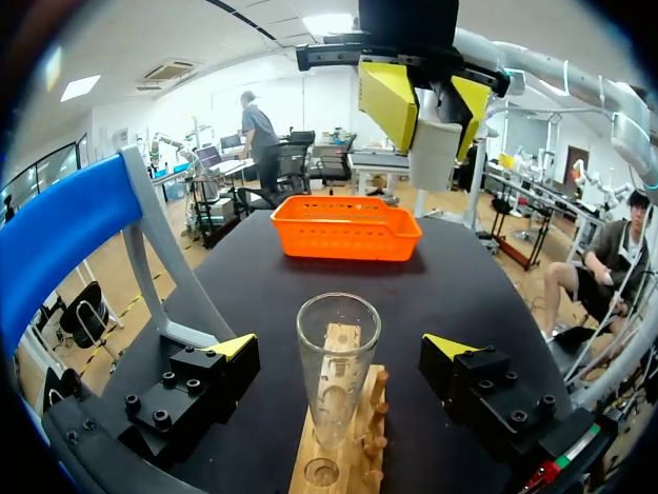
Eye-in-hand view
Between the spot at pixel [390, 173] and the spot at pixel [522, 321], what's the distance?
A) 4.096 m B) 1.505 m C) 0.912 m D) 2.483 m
B)
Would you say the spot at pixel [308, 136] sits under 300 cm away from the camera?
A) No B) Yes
B)
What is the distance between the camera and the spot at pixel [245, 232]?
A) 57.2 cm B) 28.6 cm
A)
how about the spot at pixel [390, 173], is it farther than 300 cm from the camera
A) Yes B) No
B)
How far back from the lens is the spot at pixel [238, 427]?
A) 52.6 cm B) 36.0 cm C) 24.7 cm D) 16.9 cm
D)
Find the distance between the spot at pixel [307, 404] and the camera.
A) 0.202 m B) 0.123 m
A)
